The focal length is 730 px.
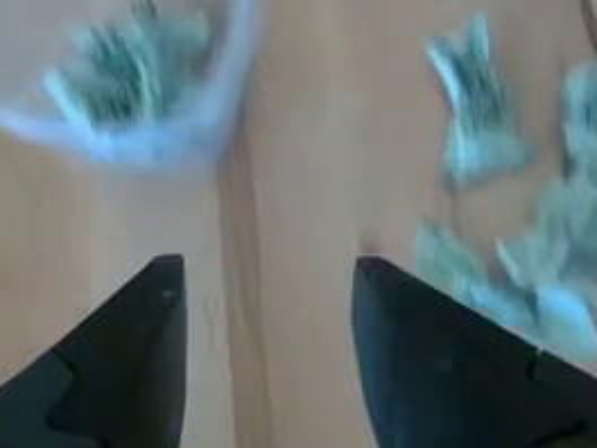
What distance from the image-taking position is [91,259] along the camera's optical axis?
9.43 inches

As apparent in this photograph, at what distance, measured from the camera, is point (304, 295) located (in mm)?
233

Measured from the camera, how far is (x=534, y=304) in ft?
0.721

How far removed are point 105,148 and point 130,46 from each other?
1.38 inches

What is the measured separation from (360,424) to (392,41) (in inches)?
4.93

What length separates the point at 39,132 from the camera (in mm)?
243

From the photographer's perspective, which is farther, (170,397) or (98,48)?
(98,48)

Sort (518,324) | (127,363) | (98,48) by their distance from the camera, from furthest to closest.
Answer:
(98,48)
(518,324)
(127,363)

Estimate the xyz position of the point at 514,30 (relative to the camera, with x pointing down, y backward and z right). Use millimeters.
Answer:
(-65, -252, 72)

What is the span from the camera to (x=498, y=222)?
0.235 meters

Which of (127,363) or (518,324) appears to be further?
(518,324)

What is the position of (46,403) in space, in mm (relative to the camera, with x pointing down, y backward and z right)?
(16, -63, -22)

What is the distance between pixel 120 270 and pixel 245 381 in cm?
5.4

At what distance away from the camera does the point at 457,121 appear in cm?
23.7

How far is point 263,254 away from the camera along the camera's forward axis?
23.7cm

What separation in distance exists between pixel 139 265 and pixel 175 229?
0.017 m

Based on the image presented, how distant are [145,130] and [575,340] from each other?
13.9cm

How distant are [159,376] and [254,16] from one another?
201mm

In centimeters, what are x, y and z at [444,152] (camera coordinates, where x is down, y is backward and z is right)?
(-2.3, -24.2, 4.6)

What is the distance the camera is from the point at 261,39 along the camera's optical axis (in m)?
0.256

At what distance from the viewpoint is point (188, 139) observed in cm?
24.2

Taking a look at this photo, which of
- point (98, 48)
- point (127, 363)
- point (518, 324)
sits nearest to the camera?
point (127, 363)

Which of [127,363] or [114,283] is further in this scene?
[114,283]
